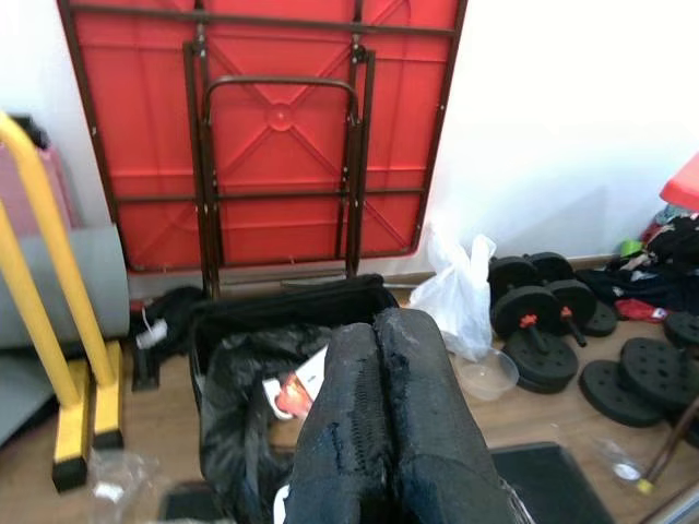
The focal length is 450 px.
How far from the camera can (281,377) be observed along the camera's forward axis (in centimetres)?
100.6

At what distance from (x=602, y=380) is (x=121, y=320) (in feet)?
4.286

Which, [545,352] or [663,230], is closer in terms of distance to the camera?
[545,352]

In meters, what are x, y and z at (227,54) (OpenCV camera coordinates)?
(-0.283, -0.463, 0.982)

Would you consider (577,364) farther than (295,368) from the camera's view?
Yes

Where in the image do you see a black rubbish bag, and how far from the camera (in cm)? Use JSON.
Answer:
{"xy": [236, 393], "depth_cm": 91.6}

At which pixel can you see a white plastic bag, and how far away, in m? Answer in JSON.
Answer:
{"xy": [458, 300], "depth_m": 1.339}

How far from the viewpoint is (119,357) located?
46.19 inches

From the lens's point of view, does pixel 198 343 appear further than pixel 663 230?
No

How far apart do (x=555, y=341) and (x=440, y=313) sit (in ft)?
1.167

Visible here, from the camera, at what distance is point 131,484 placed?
3.046ft

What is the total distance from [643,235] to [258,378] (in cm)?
163.9

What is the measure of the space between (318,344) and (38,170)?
0.641m

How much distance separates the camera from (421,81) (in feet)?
3.748

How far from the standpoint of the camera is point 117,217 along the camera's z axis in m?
1.107

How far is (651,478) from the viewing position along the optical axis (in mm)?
1030

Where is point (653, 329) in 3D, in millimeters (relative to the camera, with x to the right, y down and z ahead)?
(1051, 237, 1551)

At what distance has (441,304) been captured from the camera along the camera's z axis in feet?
4.449

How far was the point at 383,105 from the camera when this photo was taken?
114.9cm
